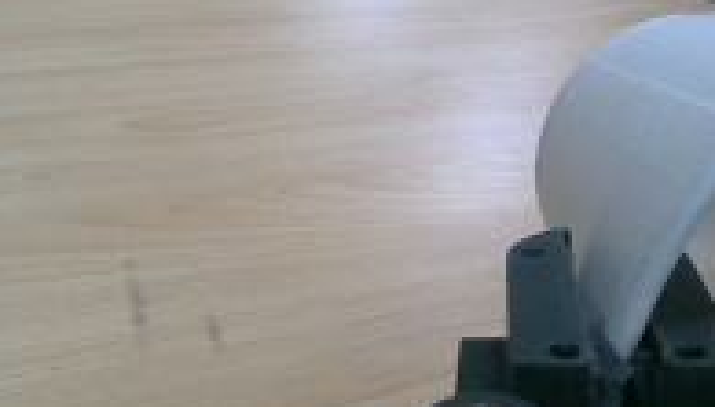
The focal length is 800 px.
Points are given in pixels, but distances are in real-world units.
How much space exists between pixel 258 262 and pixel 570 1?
0.981ft

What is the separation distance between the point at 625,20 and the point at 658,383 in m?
0.446

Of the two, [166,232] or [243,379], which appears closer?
[243,379]

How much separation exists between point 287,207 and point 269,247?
23 mm

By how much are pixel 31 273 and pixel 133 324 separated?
1.58 inches

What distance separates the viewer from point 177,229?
0.300 meters

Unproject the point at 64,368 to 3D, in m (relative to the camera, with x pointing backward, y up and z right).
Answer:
(-0.249, -0.049, -0.084)

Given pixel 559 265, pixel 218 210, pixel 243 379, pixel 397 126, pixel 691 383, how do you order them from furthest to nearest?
pixel 397 126
pixel 218 210
pixel 243 379
pixel 559 265
pixel 691 383

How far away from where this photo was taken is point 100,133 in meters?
0.341

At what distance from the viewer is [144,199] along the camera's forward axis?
0.311 metres

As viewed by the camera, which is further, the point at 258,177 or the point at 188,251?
the point at 258,177

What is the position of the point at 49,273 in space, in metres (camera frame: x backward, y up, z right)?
(-0.279, -0.023, -0.097)

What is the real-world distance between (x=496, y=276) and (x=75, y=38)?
0.748ft

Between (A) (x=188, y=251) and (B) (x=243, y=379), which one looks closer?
(B) (x=243, y=379)

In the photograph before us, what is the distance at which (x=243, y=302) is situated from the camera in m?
0.274

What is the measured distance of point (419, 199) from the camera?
12.78 inches

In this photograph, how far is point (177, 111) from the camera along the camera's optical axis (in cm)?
35.8

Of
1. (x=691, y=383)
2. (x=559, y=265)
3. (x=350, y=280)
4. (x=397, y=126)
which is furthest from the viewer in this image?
(x=397, y=126)

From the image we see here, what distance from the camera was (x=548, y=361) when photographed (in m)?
0.075

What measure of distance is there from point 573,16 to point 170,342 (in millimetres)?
326

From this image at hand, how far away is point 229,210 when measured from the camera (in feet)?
1.018

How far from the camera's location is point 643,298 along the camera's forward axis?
0.079 metres

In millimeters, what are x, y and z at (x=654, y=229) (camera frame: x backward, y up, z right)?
(-79, -3, 31)
